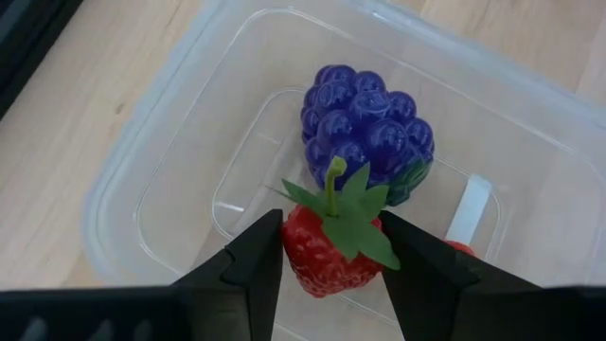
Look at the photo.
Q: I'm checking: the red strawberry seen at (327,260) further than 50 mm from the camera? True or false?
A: True.
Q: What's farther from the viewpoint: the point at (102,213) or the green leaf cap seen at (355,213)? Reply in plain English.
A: The point at (102,213) lies farther out.
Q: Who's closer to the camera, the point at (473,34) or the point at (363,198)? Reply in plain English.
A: the point at (363,198)
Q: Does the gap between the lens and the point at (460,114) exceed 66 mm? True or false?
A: True.
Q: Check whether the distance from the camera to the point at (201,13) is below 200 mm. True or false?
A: True.
